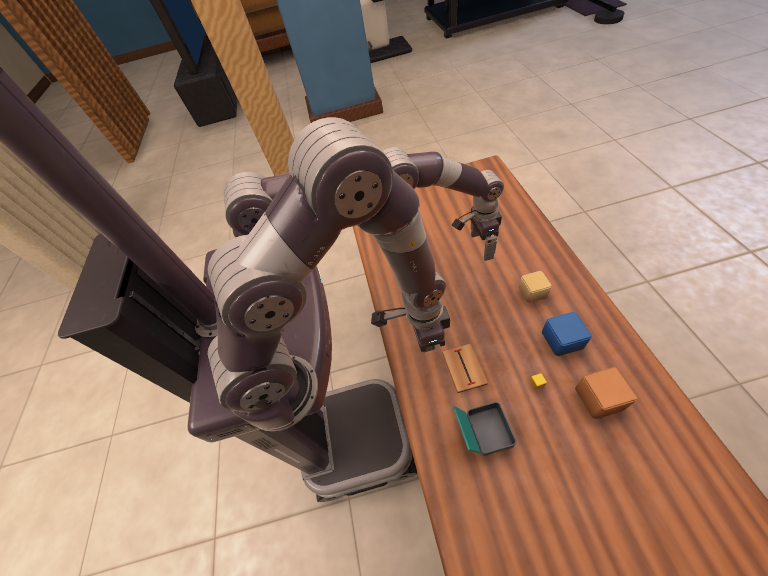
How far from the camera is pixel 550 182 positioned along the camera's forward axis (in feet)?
8.18

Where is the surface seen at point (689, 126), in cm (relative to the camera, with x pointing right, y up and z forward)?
(227.1, 120.1, 262.0)

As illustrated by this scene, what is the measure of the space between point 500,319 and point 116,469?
1.99m

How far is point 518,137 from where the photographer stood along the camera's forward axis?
112.40 inches

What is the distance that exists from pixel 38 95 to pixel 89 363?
214.07 inches

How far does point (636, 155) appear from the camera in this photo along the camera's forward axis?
2.52 metres

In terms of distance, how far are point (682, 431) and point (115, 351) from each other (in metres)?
1.21

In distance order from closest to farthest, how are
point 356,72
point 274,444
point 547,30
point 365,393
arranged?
point 274,444 → point 365,393 → point 356,72 → point 547,30

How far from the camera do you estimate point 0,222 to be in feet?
6.32

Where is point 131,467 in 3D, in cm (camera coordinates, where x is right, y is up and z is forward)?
(-125.7, -89.4, 175.4)

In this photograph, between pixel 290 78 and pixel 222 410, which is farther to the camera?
pixel 290 78

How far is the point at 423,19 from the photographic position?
466.4 centimetres

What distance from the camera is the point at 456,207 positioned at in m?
1.43

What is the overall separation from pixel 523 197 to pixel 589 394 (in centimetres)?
81.8

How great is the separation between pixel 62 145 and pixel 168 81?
5664 mm

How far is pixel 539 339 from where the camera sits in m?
1.05

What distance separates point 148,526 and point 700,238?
10.577 feet

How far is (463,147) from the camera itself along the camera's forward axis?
2888 mm

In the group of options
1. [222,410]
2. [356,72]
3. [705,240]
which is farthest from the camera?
[356,72]

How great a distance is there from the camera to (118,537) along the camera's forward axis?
62.12 inches

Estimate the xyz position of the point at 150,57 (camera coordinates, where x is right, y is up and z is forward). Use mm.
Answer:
(-3608, 3562, 5444)

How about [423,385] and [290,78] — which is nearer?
[423,385]

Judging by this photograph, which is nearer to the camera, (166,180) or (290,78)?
(166,180)
